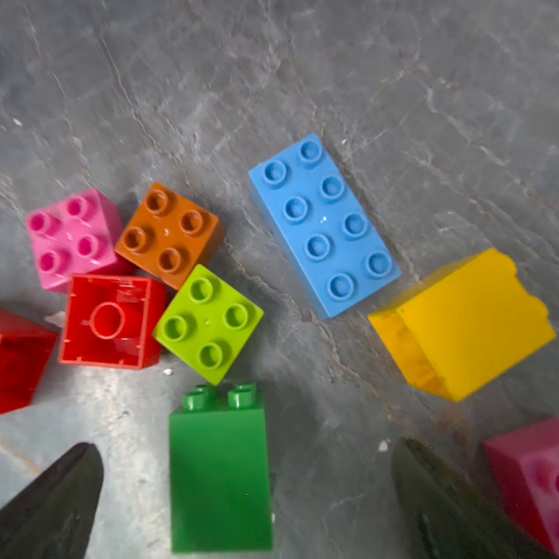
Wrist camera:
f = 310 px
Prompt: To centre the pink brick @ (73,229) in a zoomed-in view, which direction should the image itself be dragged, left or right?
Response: right

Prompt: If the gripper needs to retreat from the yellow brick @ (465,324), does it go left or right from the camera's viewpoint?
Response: left

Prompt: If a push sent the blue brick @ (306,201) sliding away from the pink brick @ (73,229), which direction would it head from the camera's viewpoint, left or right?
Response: right

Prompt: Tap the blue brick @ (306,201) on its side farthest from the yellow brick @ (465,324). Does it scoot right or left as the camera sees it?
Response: right

